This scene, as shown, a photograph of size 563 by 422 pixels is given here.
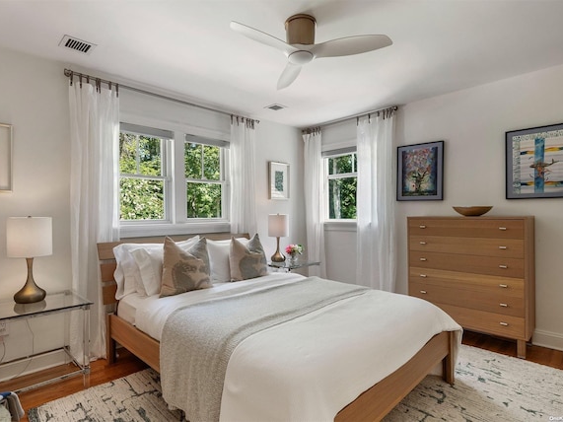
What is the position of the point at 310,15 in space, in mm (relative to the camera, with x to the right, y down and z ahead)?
(186, -1293, 2105)

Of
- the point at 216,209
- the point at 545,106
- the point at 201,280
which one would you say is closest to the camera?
the point at 201,280

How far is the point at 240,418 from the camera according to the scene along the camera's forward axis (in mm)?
1390

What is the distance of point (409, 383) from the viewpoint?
76.3 inches

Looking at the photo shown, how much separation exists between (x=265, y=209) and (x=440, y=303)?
7.92ft

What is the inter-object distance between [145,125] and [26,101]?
3.32 feet

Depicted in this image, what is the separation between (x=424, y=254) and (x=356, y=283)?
1.21 metres

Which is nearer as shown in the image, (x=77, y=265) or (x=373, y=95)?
(x=77, y=265)

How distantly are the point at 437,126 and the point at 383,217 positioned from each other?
4.00 feet

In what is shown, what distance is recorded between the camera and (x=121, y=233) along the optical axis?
308 centimetres

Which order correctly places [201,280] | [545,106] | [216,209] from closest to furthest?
[201,280] < [545,106] < [216,209]

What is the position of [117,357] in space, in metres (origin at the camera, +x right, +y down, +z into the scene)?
(-1.47, 1.31, 2.79)

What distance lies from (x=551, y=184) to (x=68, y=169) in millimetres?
4403

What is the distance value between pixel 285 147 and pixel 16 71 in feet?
10.5

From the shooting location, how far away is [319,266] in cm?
483

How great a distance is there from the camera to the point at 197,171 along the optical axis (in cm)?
383

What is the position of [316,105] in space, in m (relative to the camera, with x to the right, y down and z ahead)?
(0.44, -1.31, 3.98)

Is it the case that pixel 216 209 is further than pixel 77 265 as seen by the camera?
Yes

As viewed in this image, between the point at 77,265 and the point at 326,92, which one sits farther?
the point at 326,92

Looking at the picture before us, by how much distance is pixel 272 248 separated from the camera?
4.59m

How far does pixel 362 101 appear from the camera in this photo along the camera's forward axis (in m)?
3.82

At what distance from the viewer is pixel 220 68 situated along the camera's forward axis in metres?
2.88

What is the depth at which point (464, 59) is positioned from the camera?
2.82m
